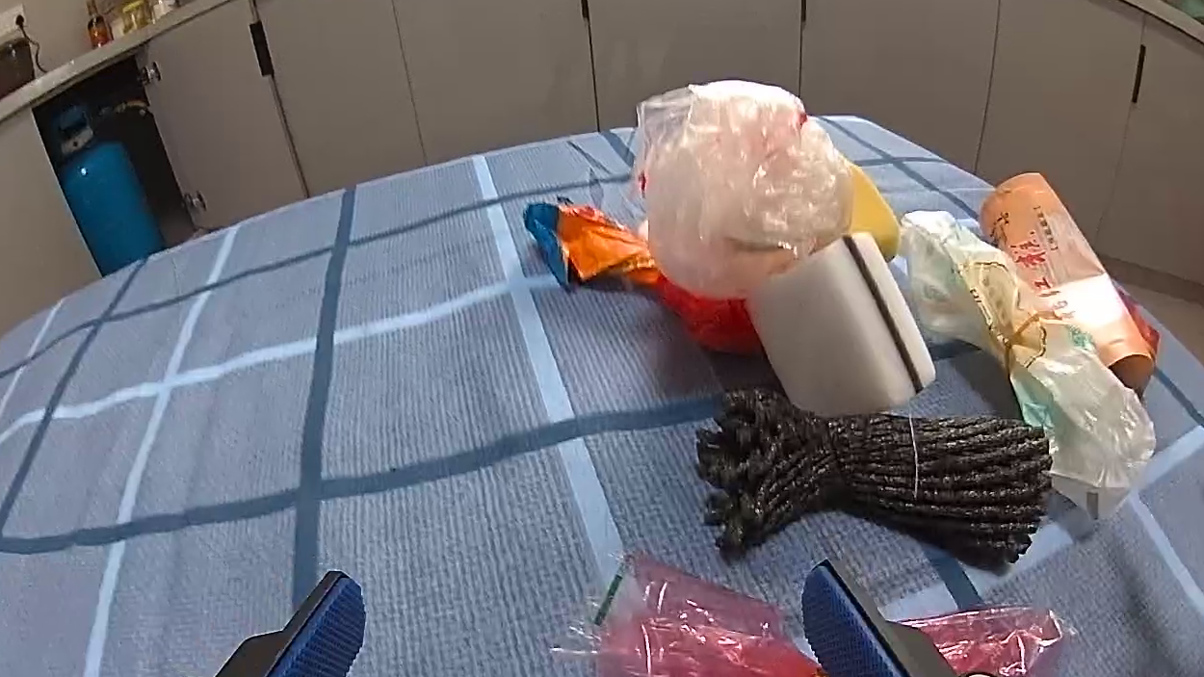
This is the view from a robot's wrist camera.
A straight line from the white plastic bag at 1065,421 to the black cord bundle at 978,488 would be 2.1 inches long.
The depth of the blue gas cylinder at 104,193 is 47.4 inches.
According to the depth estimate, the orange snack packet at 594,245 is 11.0 inches from the camera.
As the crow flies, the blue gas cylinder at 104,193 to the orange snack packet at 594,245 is 67.7 inches.
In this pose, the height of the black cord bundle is 1.5 inches.
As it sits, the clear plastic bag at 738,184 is 4.4 inches tall.
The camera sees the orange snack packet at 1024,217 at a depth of 10.2 inches.
